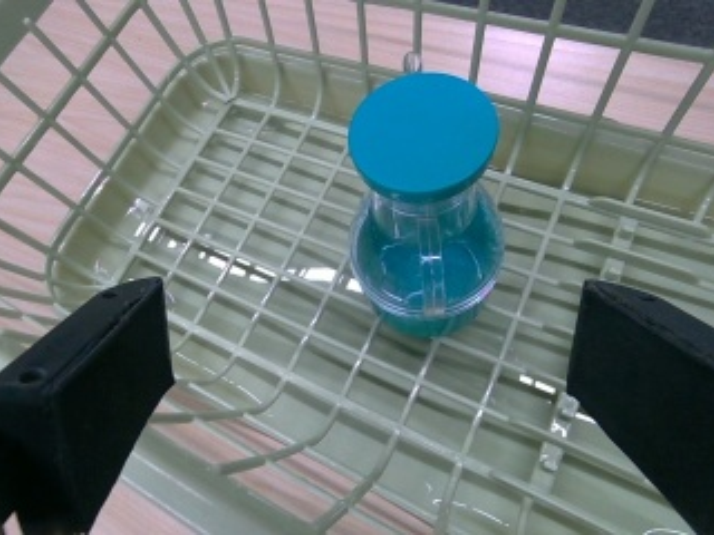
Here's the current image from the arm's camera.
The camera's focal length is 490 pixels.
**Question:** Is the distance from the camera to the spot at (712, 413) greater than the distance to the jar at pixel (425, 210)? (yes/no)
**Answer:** No

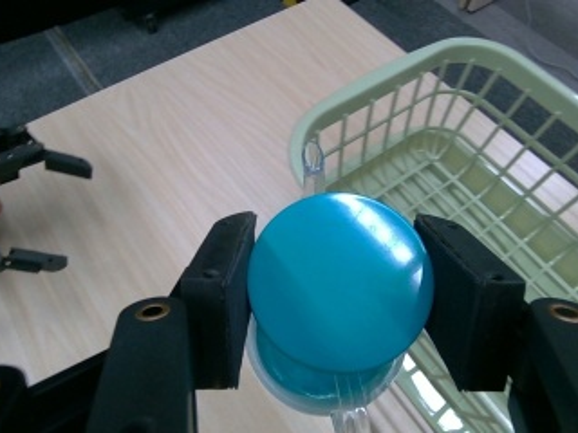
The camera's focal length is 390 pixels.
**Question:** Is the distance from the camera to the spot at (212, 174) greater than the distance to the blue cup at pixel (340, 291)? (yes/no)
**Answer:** Yes

